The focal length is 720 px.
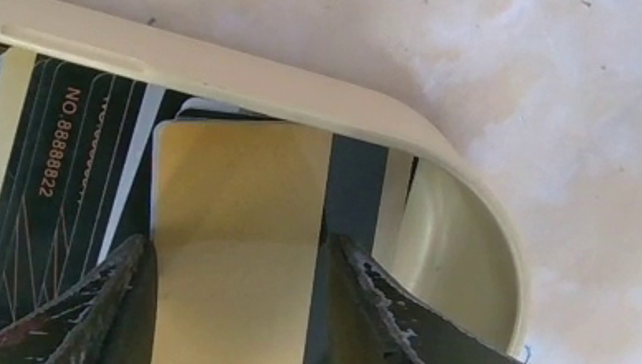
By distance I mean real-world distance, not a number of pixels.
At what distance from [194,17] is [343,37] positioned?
0.034 m

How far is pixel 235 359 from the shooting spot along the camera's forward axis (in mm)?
163

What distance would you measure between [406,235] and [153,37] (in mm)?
75

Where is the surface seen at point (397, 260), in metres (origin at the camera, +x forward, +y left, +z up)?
(0.176, -0.018, -0.019)

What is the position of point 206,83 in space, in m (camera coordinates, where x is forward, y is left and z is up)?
(0.120, 0.020, 0.017)

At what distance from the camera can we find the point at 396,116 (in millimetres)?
144

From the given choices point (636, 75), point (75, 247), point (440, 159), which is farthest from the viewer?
point (636, 75)

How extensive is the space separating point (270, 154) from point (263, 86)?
1.7cm

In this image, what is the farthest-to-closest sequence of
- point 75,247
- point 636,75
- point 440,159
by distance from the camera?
point 636,75 → point 75,247 → point 440,159

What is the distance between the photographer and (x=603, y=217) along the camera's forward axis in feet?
0.604

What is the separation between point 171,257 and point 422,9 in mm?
78

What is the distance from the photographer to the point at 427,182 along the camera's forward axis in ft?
0.555

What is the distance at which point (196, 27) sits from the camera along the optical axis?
0.523 ft

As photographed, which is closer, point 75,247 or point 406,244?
point 75,247

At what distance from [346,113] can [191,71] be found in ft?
0.096

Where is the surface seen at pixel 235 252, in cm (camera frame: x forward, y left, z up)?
(15.2, 1.8, -1.5)

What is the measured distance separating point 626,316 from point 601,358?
1.4 centimetres

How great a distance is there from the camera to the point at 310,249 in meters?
0.155

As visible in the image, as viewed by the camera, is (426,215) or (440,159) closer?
(440,159)

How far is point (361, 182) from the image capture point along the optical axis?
0.152m

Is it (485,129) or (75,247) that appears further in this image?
(485,129)

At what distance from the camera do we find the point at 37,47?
114 millimetres

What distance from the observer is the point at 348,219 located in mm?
155
